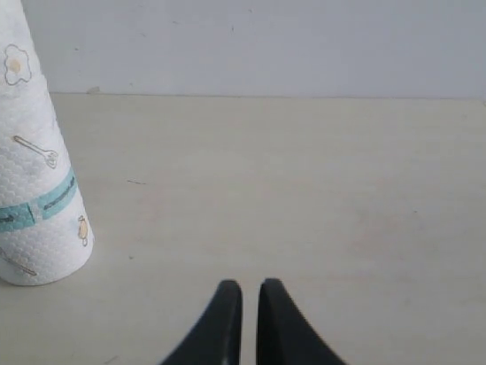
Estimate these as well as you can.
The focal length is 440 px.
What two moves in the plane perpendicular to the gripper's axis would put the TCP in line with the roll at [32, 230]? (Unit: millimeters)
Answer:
left 161 millimeters / down 66 millimeters
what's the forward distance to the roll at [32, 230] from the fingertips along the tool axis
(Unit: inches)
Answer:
7.6 inches
